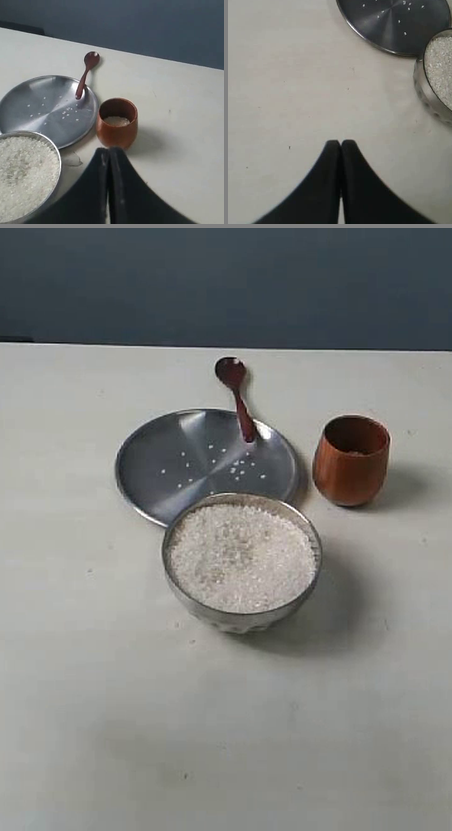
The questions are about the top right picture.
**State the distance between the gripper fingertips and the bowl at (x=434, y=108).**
It's 0.24 metres.

